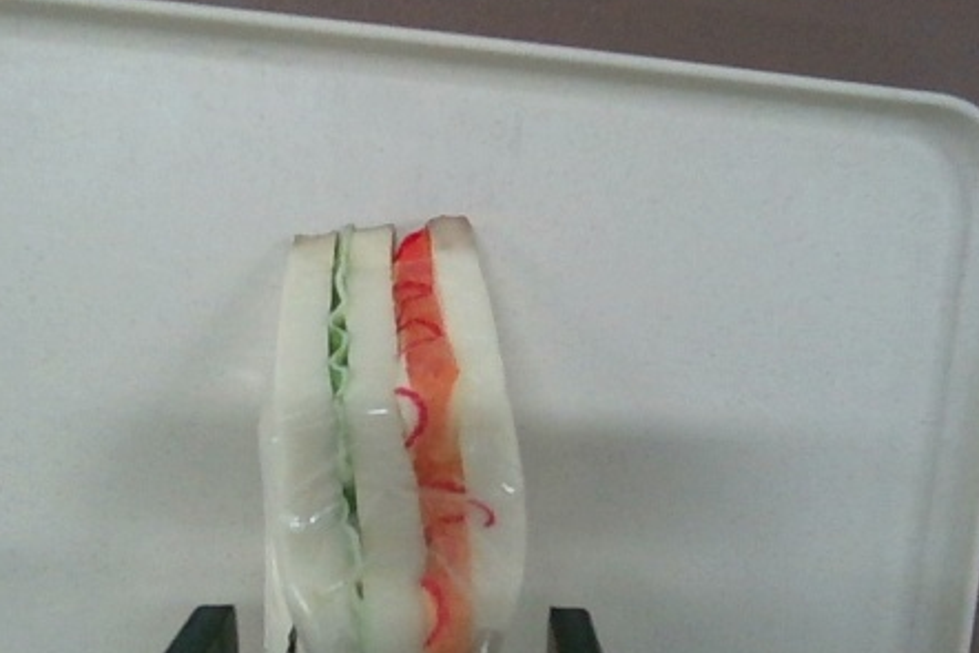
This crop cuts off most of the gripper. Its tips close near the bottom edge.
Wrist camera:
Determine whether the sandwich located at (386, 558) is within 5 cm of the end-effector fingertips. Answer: yep
